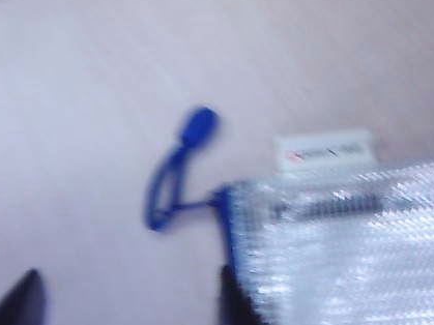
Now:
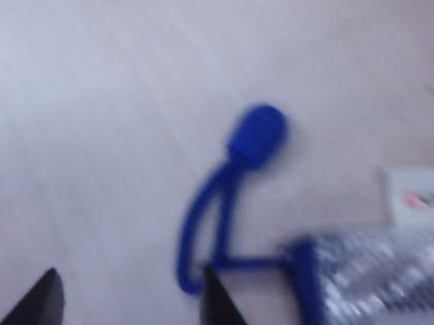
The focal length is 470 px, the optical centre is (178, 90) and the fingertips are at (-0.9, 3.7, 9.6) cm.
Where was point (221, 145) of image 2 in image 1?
[174, 135]
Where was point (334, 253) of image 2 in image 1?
[244, 191]
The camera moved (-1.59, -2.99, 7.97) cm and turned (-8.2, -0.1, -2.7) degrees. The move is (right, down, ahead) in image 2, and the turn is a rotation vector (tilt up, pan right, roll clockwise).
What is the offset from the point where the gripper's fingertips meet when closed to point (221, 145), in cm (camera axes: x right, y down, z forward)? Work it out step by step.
Same point in image 1: (174, 135)
Lens distortion: small
With the camera's turn undone = (174, 135) rotated by (8.2, 0.1, 2.7) degrees = (174, 67)
Disparity in y = 67 − 145 = -78 px
Pixels from centre = 67 − 90 = -23 px
Depth = (focal length × move down − pixels from centre × move ahead) ÷ disparity = (470 × (-2.99) − (-23) × 7.97) ÷ (-78) = (-1405.3 − (-183.31)) ÷ (-78) = -1221.99 ÷ (-78) = 15.7 cm
Right of the camera = (x − centre x) × depth ÷ focal length = (221 − 178) × 15.7 ÷ 470 = 1.4 cm
Down from the camera = (y − centre y) × depth ÷ focal length = (145 − 90) × 15.7 ÷ 470 = 1.8 cm
From the fingertips = (right, down, depth) − fingertips = (1.4, 1.8, 15.7) − (-0.9, 3.7, 9.6) = (2.3, -1.9, 6.1) cm
Between the fingers? no
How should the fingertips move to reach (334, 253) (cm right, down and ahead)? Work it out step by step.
Same point in image 1: (244, 191)
Lens distortion: small
With the camera's turn undone = (244, 191) rotated by (8.2, 0.1, 2.7) degrees = (240, 125)
Disparity in y = 125 − 253 = -128 px
Pixels from centre = 125 − 90 = 35 px
Depth = (focal length × move down − pixels from centre × move ahead) ÷ disparity = (470 × (-2.99) − 35 × 7.97) ÷ (-128) = (-1405.3 − 278.95) ÷ (-128) = -1684.25 ÷ (-128) = 13.2 cm
Right of the camera = (x − centre x) × depth ÷ focal length = (334 − 178) × 13.2 ÷ 470 = 4.4 cm
Down from the camera = (y − centre y) × depth ÷ focal length = (253 − 90) × 13.2 ÷ 470 = 4.6 cm
From the fingertips = (right, down, depth) − fingertips = (4.4, 4.6, 13.2) − (-0.9, 3.7, 9.6) = (5.3, 0.9, 3.6) cm
Between the fingers? no
